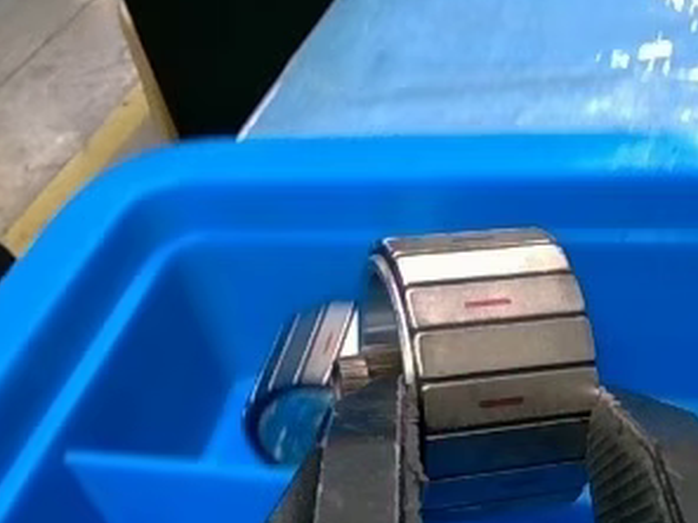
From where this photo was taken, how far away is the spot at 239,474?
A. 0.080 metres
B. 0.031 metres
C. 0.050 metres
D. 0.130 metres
D
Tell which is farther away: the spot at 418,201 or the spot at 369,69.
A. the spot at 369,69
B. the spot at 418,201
A
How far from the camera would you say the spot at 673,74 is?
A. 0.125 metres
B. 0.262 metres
B
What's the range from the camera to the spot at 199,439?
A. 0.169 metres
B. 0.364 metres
A
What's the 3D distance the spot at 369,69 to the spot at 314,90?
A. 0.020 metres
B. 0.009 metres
A
